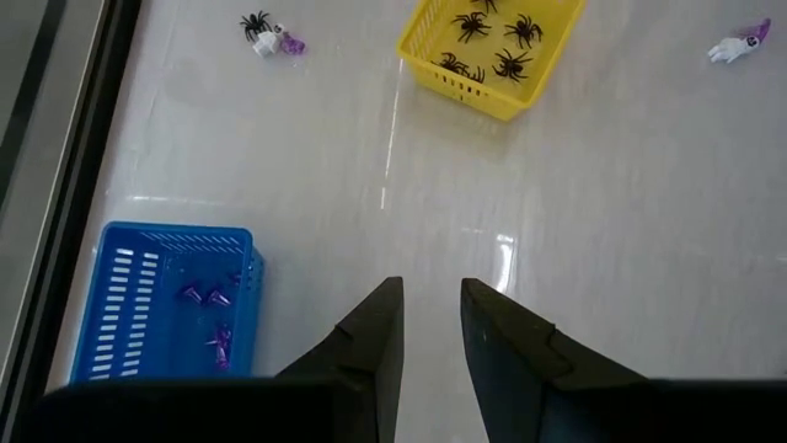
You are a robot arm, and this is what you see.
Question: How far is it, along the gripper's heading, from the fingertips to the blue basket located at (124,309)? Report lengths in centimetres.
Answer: 16.1 cm

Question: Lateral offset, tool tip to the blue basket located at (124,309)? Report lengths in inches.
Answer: 8.5 in to the left

